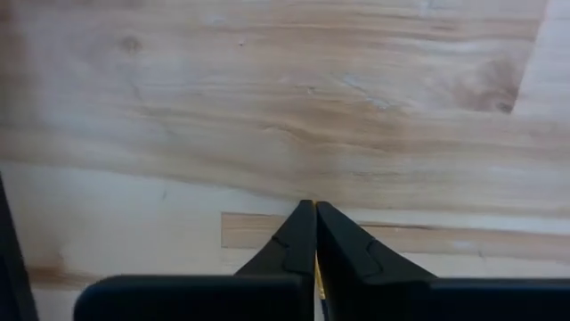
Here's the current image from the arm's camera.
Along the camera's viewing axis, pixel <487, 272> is 11.6 centimeters out.
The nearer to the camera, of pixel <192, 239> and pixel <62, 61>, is pixel <62, 61>.
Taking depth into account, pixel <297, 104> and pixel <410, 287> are 6.9 centimeters apart.
